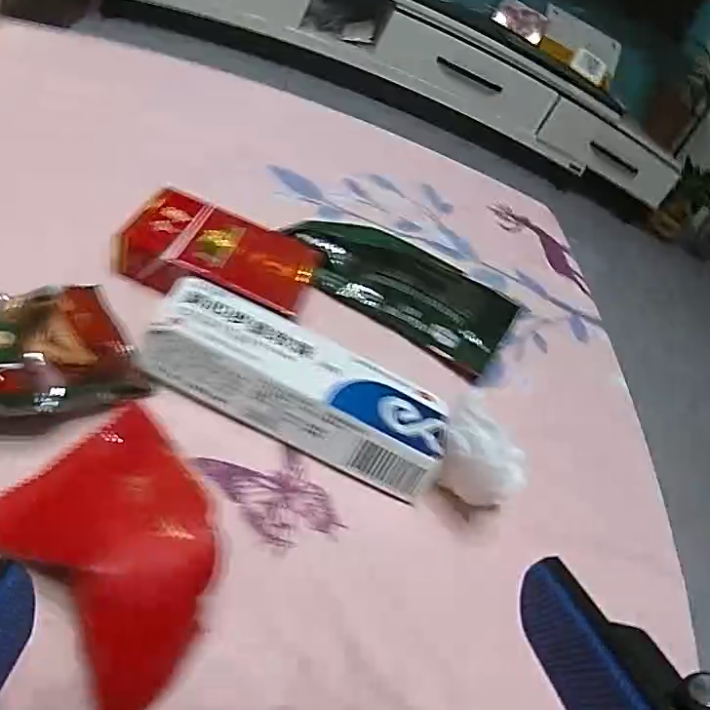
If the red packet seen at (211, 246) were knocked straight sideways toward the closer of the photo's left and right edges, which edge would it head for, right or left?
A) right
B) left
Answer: B)
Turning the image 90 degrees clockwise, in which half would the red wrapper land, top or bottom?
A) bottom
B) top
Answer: B)
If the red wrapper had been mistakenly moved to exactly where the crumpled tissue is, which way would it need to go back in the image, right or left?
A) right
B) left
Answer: B)
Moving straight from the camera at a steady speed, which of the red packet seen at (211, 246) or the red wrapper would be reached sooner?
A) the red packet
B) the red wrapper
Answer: B)
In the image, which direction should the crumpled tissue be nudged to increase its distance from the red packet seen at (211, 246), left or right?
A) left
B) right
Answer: B)
